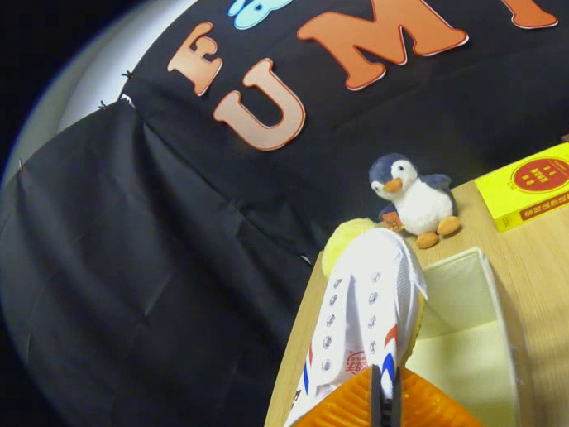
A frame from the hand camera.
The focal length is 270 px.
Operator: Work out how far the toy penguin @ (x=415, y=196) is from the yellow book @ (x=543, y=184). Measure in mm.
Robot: The distance from the toy penguin @ (x=415, y=196) to the yellow book @ (x=543, y=184) is 265 mm.
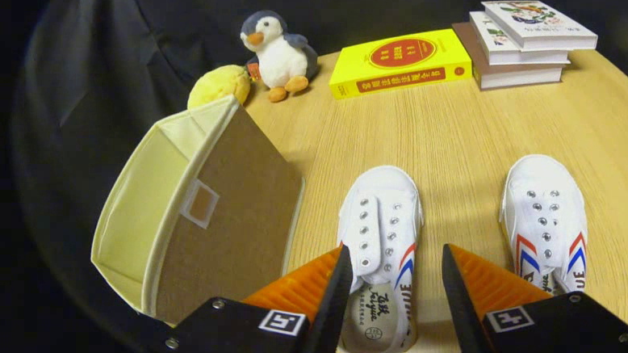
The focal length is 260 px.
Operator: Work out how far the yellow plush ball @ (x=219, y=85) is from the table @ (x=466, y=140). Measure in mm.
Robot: The distance from the yellow plush ball @ (x=219, y=85) to the table @ (x=466, y=140) is 542 mm.
